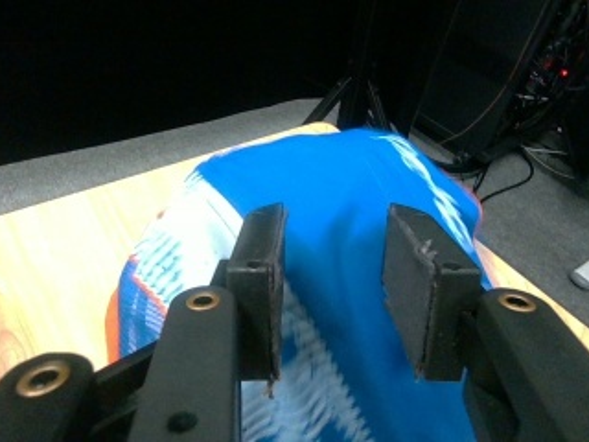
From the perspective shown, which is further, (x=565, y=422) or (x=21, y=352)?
(x=21, y=352)

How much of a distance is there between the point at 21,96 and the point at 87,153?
1.043 ft

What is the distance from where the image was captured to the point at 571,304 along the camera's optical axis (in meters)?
1.210

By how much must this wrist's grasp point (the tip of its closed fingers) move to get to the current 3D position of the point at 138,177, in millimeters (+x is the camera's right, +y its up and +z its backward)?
(-206, 61, -394)

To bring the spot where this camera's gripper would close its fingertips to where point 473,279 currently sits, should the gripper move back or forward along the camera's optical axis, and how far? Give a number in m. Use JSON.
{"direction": "back", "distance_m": 0.040}

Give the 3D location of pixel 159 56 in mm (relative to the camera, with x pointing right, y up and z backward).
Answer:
(-404, 494, -1194)

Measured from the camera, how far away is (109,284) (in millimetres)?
389

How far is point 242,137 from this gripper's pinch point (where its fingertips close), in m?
1.454

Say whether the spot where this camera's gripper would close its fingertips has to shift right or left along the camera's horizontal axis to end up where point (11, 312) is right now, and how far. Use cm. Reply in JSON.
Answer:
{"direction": "left", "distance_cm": 26.4}

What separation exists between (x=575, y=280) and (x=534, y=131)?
0.776 meters

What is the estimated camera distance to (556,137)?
1887mm

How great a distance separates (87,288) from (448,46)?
138.5cm

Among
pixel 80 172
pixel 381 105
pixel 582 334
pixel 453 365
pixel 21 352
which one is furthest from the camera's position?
pixel 381 105

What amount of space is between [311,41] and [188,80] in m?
0.465

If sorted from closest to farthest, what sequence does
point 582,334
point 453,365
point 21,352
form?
point 453,365
point 21,352
point 582,334

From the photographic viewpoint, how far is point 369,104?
5.052ft

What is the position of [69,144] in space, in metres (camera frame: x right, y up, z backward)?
(-0.694, 0.236, -1.228)

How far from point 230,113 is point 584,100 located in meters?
1.427

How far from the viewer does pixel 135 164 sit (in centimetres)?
135.5

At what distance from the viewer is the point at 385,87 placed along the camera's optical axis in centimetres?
152.7

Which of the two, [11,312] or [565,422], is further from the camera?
[11,312]

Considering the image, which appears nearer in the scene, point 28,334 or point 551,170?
point 28,334

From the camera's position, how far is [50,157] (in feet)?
4.408

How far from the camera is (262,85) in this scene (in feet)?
4.783

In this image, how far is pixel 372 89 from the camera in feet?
4.914

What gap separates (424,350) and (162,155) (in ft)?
4.713

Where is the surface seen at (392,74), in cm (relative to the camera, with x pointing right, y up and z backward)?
(36.5, 54.3, -147.8)
